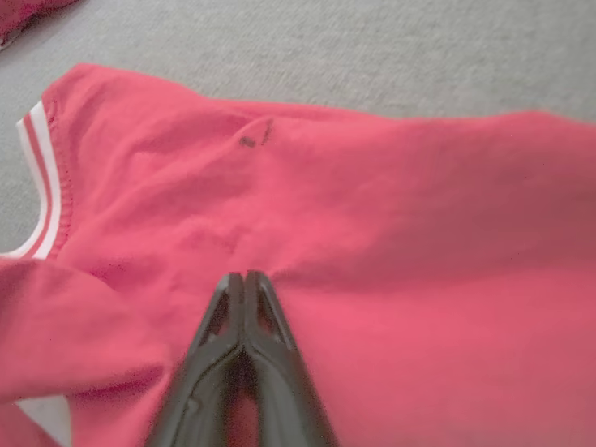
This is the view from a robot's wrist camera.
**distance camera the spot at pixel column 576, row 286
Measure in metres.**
0.09 metres

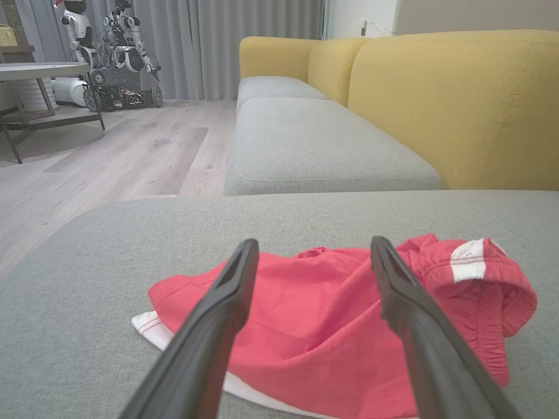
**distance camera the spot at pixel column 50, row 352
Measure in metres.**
0.24 metres

